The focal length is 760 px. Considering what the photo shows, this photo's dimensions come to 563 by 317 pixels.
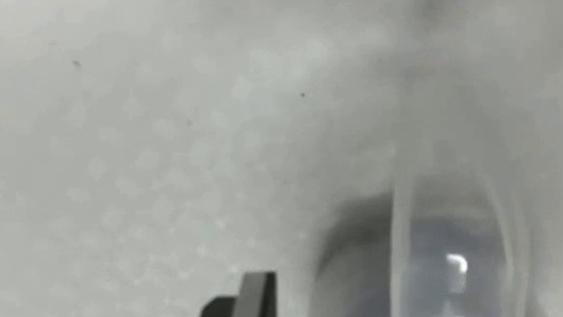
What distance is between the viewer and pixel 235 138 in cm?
23.5

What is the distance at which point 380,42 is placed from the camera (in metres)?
0.22

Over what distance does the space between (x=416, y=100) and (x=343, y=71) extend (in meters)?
0.02

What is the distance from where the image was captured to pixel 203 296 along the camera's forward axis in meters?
0.26

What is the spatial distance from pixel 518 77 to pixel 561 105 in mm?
16

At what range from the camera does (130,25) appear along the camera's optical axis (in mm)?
224

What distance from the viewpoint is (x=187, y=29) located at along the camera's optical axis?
22.3 centimetres

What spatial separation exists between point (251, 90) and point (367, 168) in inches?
1.68

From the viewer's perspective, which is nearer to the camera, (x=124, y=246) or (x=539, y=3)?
(x=539, y=3)

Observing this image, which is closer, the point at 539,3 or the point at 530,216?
the point at 539,3

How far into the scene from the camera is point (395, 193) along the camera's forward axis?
236mm

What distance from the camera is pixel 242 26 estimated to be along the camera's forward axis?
8.74 inches

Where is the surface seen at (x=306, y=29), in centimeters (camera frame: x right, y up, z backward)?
(0.7, 3.6, -22.1)

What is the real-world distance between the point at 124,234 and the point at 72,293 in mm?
30

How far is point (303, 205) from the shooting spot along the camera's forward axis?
0.24 m

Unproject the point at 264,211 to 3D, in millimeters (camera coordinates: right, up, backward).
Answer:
(-5, -17, -243)

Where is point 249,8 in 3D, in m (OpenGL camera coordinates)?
(-0.009, 0.042, -0.220)

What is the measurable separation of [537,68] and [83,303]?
0.540 ft

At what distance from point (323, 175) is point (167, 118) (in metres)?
0.05

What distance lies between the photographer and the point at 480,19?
21.7 cm
